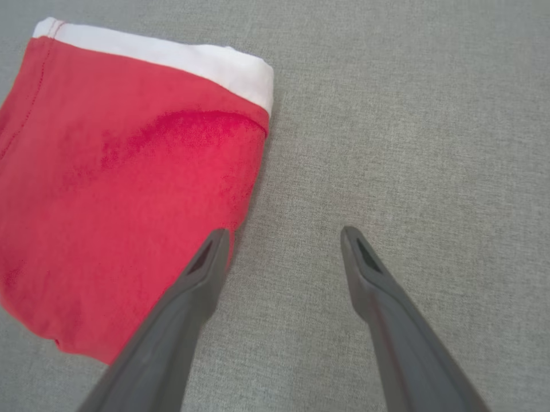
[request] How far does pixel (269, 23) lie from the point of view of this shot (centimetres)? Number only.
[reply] 22.6
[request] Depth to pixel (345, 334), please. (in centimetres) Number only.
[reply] 15.0
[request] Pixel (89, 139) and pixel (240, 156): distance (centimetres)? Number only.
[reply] 8.4
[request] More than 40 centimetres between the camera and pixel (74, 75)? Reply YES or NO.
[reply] NO
